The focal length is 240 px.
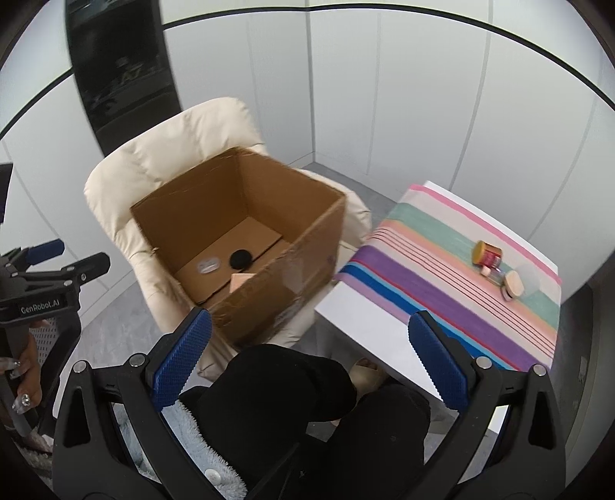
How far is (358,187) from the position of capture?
133.7 cm

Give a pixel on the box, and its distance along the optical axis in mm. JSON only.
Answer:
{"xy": [292, 269], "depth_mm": 322}

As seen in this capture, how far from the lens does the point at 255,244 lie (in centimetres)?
55.6

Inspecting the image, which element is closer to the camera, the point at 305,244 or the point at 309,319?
the point at 305,244

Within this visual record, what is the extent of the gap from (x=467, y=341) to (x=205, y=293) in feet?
1.764

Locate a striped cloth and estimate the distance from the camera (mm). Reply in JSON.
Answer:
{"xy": [442, 284], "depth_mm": 427}

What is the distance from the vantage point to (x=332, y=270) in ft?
1.530

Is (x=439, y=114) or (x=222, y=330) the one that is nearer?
(x=222, y=330)

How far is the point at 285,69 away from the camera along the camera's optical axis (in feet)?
3.140

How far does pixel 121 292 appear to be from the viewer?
3.017 ft

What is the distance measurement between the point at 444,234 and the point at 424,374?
0.337 m

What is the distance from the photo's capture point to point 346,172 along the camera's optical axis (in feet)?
4.530

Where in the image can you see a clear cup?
[530,279]

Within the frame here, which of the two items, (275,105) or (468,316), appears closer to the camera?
(468,316)

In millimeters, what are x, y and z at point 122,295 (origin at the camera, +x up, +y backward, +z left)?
(-269, -914, 947)

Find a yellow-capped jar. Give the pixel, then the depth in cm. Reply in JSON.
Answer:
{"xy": [487, 253], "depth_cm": 40.6}

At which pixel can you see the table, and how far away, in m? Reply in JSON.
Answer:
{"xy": [357, 307], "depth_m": 0.414}

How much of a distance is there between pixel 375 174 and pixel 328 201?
3.135ft

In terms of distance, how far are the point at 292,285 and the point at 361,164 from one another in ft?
3.572

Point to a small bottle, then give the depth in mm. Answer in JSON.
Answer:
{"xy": [496, 274], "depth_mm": 406}

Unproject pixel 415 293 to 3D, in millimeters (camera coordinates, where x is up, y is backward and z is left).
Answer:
(-97, -420, -209)

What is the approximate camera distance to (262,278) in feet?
0.901

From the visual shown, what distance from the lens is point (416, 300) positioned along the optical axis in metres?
0.411
